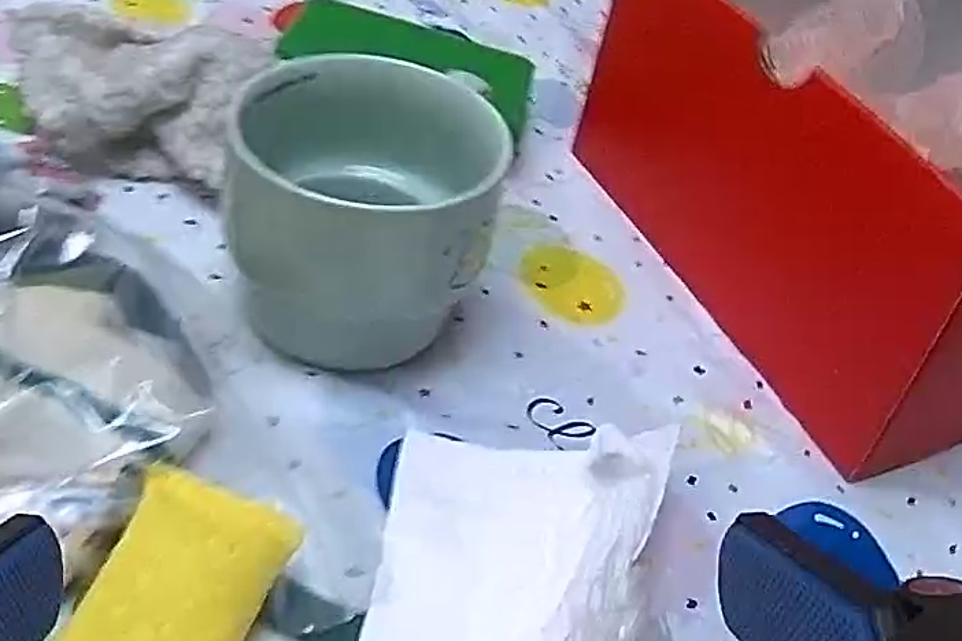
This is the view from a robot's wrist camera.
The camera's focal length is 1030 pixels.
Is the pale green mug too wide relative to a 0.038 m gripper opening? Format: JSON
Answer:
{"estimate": true}
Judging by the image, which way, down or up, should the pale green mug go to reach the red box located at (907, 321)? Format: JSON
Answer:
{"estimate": "down"}
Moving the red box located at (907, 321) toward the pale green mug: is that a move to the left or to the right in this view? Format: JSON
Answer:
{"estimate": "left"}
